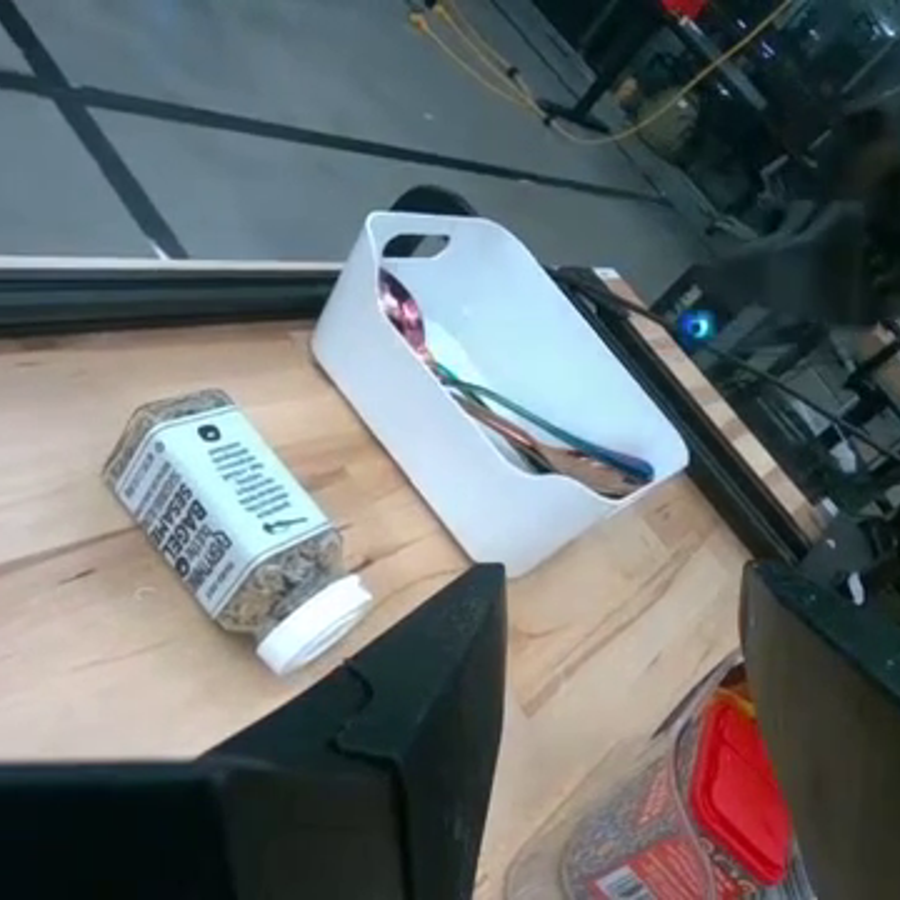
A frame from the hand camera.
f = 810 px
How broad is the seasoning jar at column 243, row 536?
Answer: I'd put it at 5.5 centimetres.
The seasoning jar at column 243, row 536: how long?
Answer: 11.0 centimetres end to end.
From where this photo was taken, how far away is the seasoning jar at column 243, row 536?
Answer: 28.5 centimetres, roughly.
